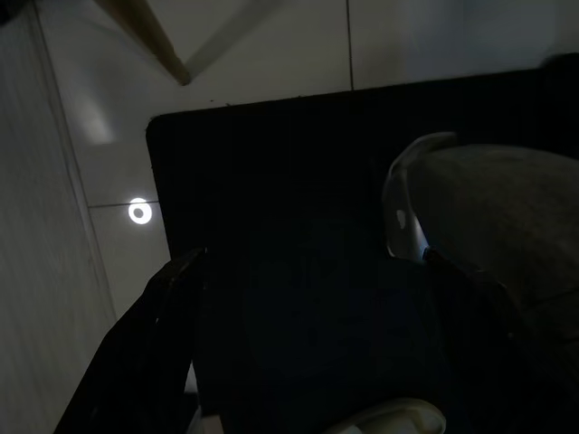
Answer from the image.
Could you work out the distance between the spot at (282, 182) and the dark mat located at (271, 181)?

1.8 centimeters

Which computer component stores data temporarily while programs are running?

RAM (random-access memory)

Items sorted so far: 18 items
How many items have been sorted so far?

18 items

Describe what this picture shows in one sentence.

A dimly lit view looks down past dark gripper fingers at a dark mat on a pale tiled floor, with a rounded greyish object on the right and a small bright ring on the left.

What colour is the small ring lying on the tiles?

The small ring is white.

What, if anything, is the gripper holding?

Nothing that can be clearly seen

